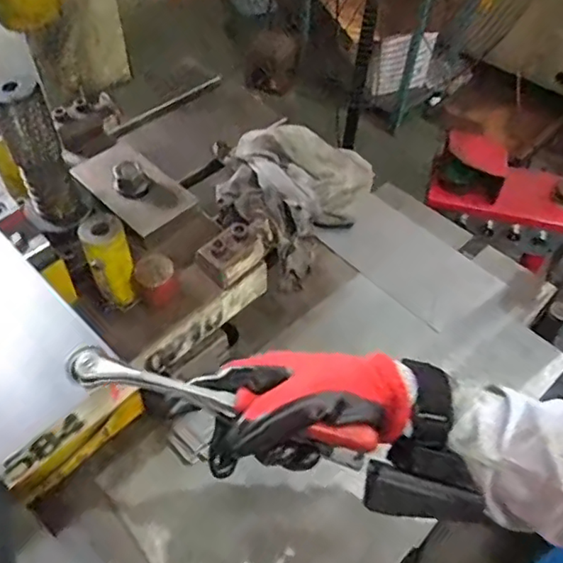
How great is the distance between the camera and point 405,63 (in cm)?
244.1

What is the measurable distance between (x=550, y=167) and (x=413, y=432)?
2.54m

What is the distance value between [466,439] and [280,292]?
398 millimetres

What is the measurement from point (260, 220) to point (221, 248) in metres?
0.06

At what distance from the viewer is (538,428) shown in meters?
0.38

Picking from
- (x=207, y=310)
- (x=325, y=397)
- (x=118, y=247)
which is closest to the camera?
(x=325, y=397)

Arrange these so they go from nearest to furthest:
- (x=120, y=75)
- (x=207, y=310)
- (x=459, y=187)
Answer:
(x=207, y=310)
(x=120, y=75)
(x=459, y=187)

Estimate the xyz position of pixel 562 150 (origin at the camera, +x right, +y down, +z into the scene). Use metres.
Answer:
(1.220, -0.573, 2.449)

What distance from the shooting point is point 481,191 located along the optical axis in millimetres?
1196

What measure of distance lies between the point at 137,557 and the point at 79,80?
31.08 inches

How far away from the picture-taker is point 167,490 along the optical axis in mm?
590

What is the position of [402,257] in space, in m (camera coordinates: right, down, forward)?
(0.169, -0.035, 0.793)

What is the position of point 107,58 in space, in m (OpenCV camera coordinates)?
(-0.318, -0.408, 0.989)

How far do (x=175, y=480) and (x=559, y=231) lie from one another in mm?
983

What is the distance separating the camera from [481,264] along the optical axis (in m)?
0.79

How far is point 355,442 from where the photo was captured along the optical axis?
36.3cm

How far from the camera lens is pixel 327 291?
75.9 cm

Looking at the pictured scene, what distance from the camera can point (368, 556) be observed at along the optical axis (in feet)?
1.86

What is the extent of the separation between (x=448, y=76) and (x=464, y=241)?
2.05 m

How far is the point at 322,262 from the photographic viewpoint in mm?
787

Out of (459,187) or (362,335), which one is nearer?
(362,335)

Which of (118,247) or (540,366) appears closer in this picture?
(118,247)
